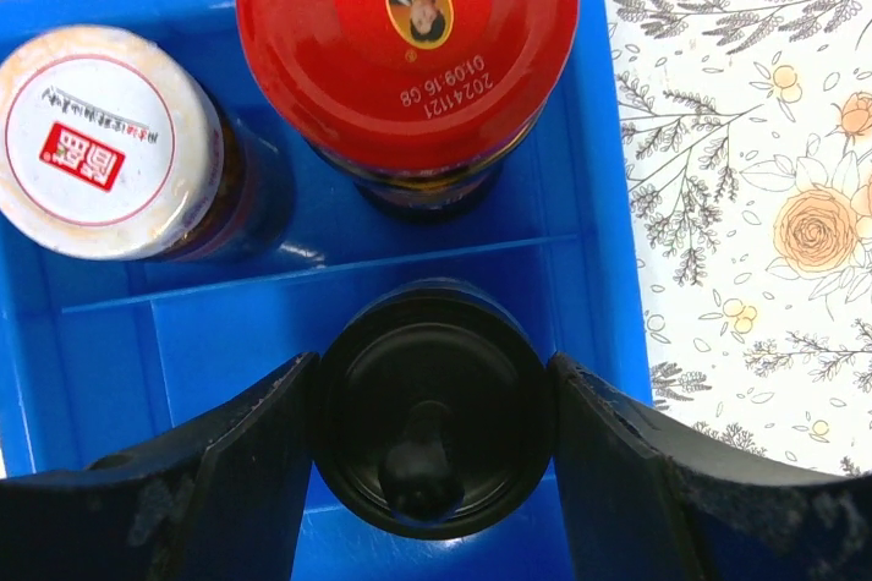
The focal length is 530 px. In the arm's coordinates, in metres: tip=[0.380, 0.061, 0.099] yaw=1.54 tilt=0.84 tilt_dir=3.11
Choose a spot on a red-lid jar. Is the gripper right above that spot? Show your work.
Red-lid jar: pixel (410, 82)
Where the gripper would land: (432, 364)
Offset right in the picture ~ -0.004 m
Offset up in the picture ~ 0.061 m
Picture right, in the arm's axes = (cos(yaw), sin(yaw)) = (cos(1.54), sin(1.54)) = (0.031, 1.000)
Picture up, in the arm's axes = (-sin(yaw), cos(yaw)) = (-1.000, 0.031)
Move = offset right * picture right + offset up * picture up = -0.004 * (0.031, 1.000) + 0.061 * (-1.000, 0.031) = (-0.061, -0.002) m
New position = tip + move = (0.380, 0.061) + (-0.061, -0.002) = (0.319, 0.059) m
Length of the move = sqrt((-0.061)**2 + (-0.002)**2) = 0.061 m
Lined up (within 0.02 m)? 0.061 >= 0.02, so no
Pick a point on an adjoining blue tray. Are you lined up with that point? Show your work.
Adjoining blue tray: pixel (126, 343)
Where the gripper would land: (432, 364)
Offset right in the picture ~ -0.126 m
Offset up in the picture ~ -0.001 m
Picture right, in the arm's axes = (cos(yaw), sin(yaw)) = (cos(1.54), sin(1.54)) = (0.031, 1.000)
Picture up, in the arm's axes = (-sin(yaw), cos(yaw)) = (-1.000, 0.031)
Move = offset right * picture right + offset up * picture up = -0.126 * (0.031, 1.000) + (-0.001) * (-1.000, 0.031) = (-0.003, -0.126) m
New position = tip + move = (0.380, 0.061) + (-0.003, -0.126) = (0.377, -0.065) m
Length of the move = sqrt((-0.003)**2 + (-0.126)**2) = 0.126 m
Lined up (within 0.02 m)? 0.126 >= 0.02, so no
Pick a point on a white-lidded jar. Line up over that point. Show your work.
White-lidded jar: pixel (111, 153)
Where the gripper would land: (432, 364)
Offset right in the picture ~ -0.084 m
Offset up in the picture ~ 0.057 m
Picture right, in the arm's axes = (cos(yaw), sin(yaw)) = (cos(1.54), sin(1.54)) = (0.031, 1.000)
Picture up, in the arm's axes = (-sin(yaw), cos(yaw)) = (-1.000, 0.031)
Move = offset right * picture right + offset up * picture up = -0.084 * (0.031, 1.000) + 0.057 * (-1.000, 0.031) = (-0.060, -0.082) m
New position = tip + move = (0.380, 0.061) + (-0.060, -0.082) = (0.320, -0.021) m
Length of the move = sqrt((-0.060)**2 + (-0.082)**2) = 0.102 m
Lined up to begin with (within 0.02 m)? 0.102 >= 0.02, so no
